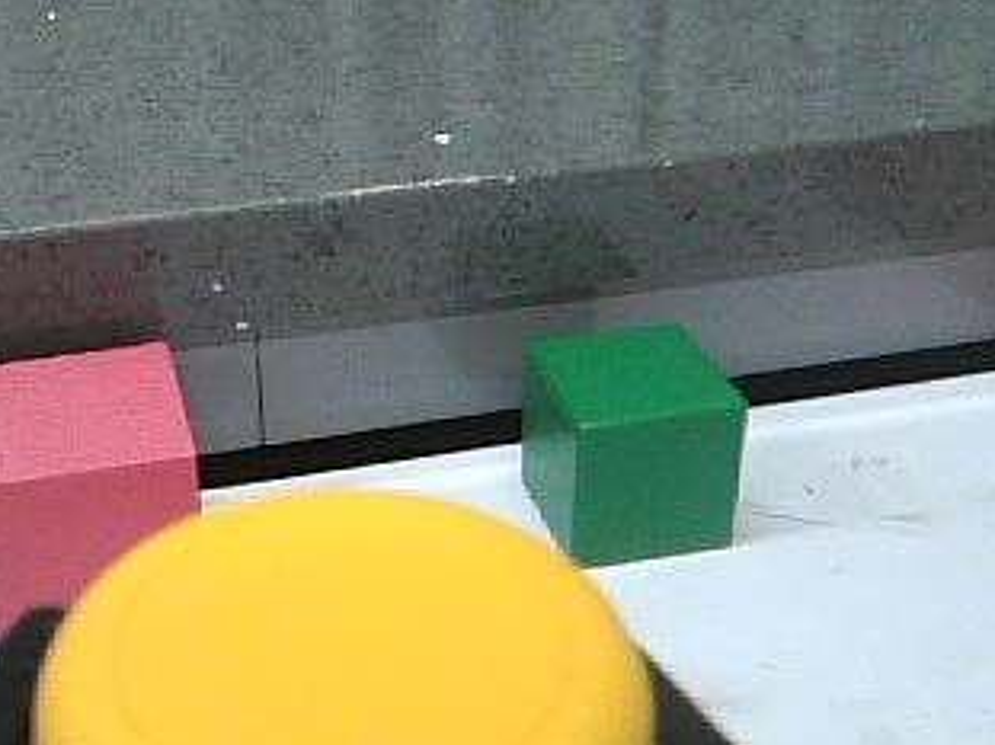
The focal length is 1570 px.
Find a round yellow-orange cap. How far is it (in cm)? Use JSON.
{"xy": [347, 721], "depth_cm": 9.2}
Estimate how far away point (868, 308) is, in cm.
50.5
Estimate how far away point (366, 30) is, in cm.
56.7
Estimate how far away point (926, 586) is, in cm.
43.1
